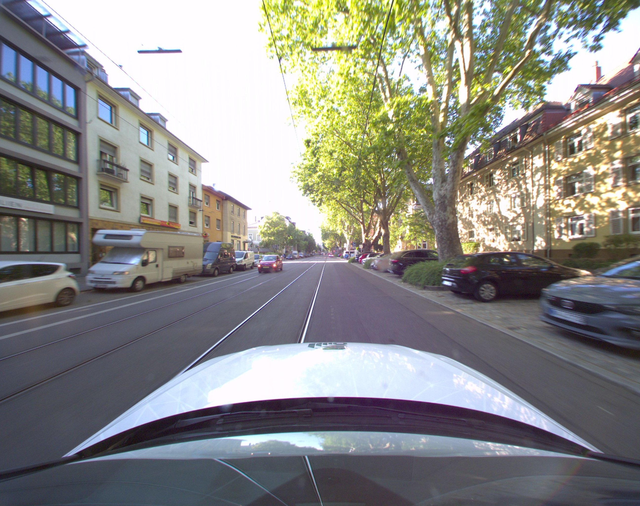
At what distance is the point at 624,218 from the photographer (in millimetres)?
14222

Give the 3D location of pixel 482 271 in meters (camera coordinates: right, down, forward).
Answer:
(4.71, 0.59, 7.14)

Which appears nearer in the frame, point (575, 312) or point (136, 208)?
point (575, 312)

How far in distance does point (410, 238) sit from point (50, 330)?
47.1 meters

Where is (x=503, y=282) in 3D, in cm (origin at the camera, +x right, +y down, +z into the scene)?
(529, 89, 708)

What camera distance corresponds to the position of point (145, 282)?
37.3 ft

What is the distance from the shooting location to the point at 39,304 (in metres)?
7.22

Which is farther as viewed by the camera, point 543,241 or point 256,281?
point 543,241

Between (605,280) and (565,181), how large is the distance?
19.8 meters

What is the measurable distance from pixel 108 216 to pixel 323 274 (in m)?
16.0

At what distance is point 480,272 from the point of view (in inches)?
282

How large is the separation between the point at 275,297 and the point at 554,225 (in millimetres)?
22356

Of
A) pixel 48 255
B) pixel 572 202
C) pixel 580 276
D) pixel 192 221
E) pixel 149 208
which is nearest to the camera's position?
pixel 580 276

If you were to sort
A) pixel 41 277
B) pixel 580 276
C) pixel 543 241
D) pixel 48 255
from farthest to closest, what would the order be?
pixel 543 241, pixel 48 255, pixel 41 277, pixel 580 276

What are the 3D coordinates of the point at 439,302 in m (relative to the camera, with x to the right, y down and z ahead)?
(3.54, 1.55, 7.39)

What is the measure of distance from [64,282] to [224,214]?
2949 cm

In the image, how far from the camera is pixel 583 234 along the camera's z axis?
16.7 metres

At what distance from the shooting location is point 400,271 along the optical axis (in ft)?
45.3

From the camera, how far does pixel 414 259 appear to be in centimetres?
1370

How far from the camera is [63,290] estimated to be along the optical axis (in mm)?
7906

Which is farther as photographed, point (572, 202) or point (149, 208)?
point (149, 208)

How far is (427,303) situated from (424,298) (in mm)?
986

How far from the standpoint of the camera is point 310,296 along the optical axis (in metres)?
8.72
